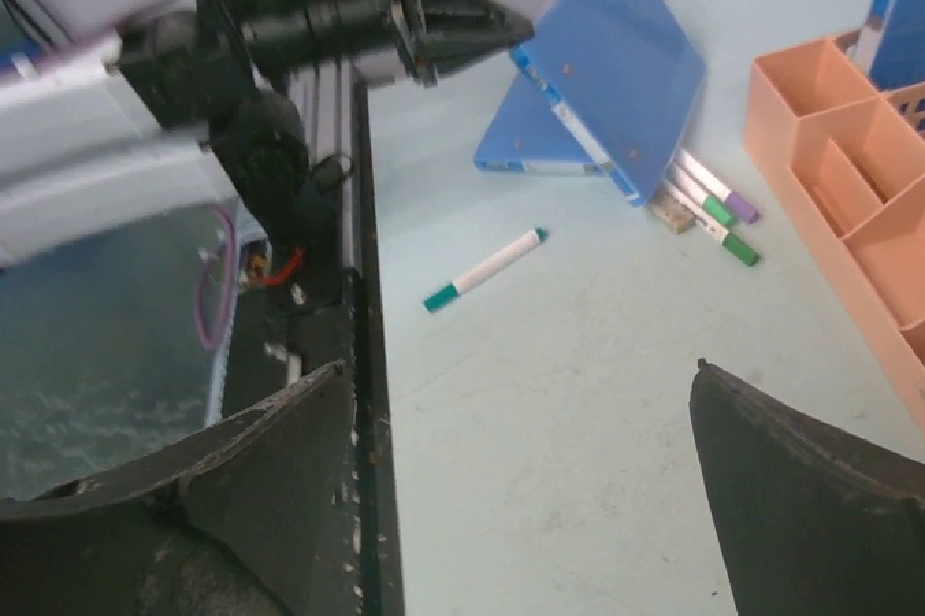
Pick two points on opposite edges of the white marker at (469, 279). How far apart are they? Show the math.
True size ≈ 12.5 cm
Opposite edges: (426, 308), (545, 231)
Size in the image = sqrt((545 - 426)^2 + (308 - 231)^2) = 142 px
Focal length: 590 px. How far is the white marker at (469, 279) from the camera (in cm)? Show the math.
Distance = focal length * true size / size in the image = 590 * 12.5 / 142 = 51.9 cm
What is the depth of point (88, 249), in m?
0.651
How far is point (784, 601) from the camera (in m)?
0.096
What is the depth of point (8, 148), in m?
0.408
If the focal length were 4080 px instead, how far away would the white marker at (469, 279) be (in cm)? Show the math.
Distance = focal length * true size / size in the image = 4080 * 12.5 / 142 = 359.2 cm
